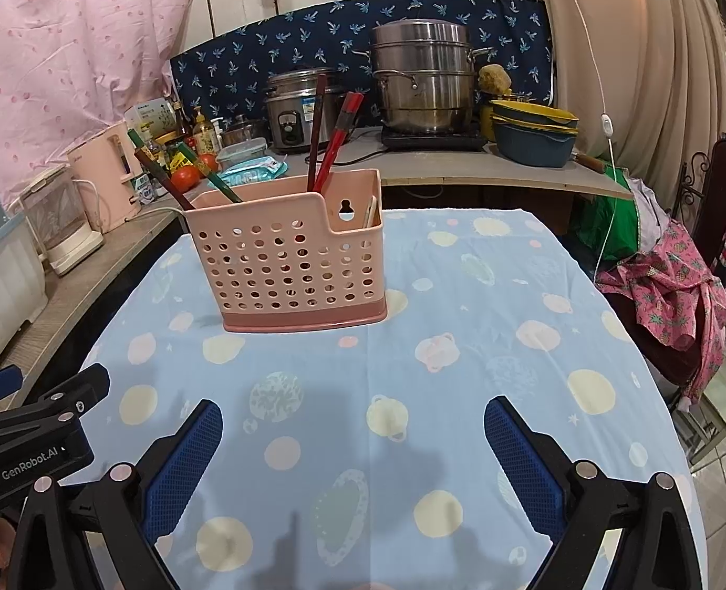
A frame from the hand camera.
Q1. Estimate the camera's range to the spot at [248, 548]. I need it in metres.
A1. 0.166 meters.

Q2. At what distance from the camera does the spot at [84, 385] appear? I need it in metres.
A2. 0.116 meters.

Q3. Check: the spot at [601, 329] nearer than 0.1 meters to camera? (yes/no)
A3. No.

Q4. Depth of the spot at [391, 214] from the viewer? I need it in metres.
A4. 0.540 meters.

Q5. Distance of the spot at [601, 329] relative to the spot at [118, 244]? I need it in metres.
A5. 0.803 meters.

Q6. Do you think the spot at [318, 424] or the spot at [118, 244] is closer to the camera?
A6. The spot at [318, 424].

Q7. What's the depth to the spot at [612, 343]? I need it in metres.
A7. 0.276 meters.

